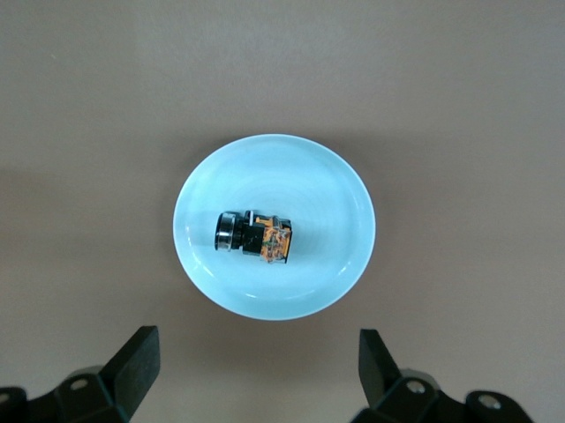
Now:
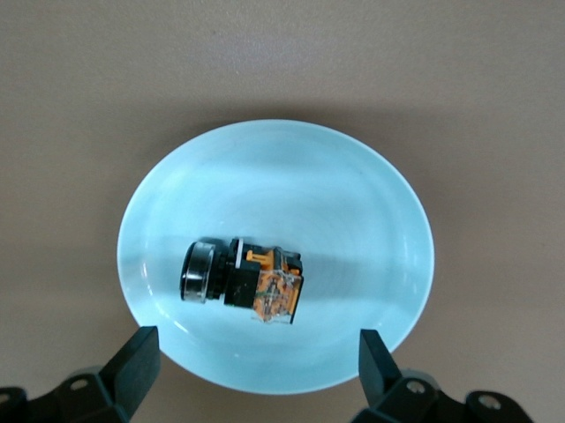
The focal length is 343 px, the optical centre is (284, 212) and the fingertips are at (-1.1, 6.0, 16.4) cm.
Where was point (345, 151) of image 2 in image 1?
[319, 154]
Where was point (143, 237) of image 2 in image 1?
[188, 212]
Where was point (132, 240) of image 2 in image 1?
[182, 214]
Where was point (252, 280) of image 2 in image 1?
[260, 234]
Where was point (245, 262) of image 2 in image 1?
[255, 223]
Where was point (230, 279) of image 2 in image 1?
[246, 233]
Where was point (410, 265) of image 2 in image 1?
[362, 231]
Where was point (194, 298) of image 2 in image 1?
[224, 247]
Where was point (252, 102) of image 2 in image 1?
[257, 124]
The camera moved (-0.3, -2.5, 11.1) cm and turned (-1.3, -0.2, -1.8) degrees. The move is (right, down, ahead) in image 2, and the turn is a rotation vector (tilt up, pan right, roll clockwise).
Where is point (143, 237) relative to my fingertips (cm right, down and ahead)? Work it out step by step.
In image 1: (188, 212)
Lens distortion: small
Without the rotation = (188, 212) rotated by (1.3, 0.2, 1.8) degrees = (189, 201)
Disparity in x = 189 - 143 = 46 px
Pixels from centre = 189 - 284 = -95 px
Depth = (focal length * move right - pixels from centre * move ahead) / disparity = (343 * (-0.3) - (-95) * 11.1) / 46 = (-102.9 - (-1054.5)) / 46 = 951.6 / 46 = 20.7 cm
Right of the camera = (x - centre x) * depth / focal length = (143 - 284) * 20.7 / 343 = -8.5 cm
Down from the camera = (y - centre y) * depth / focal length = (237 - 212) * 20.7 / 343 = 1.5 cm
Offset = (right, down, depth) - fingertips = (-8.5, 1.5, 20.7) - (-1.1, 6.0, 16.4) = (-7.4, -4.5, 4.3) cm
Between the fingers? no
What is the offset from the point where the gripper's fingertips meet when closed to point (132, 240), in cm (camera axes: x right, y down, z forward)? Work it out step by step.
In image 1: (182, 214)
Lens distortion: small
Without the rotation = (182, 214) rotated by (1.3, 0.2, 1.8) degrees = (183, 203)
Disparity in x = 183 - 132 = 51 px
Pixels from centre = 183 - 284 = -101 px
Depth = (focal length * move right - pixels from centre * move ahead) / disparity = (343 * (-0.3) - (-101) * 11.1) / 51 = (-102.9 - (-1121.1)) / 51 = 1018.2 / 51 = 20.0 cm
Right of the camera = (x - centre x) * depth / focal length = (132 - 284) * 20.0 / 343 = -8.9 cm
Down from the camera = (y - centre y) * depth / focal length = (240 - 212) * 20.0 / 343 = 1.6 cm
Offset = (right, down, depth) - fingertips = (-8.9, 1.6, 20.0) - (-1.1, 6.0, 16.4) = (-7.8, -4.4, 3.6) cm
Between the fingers? no
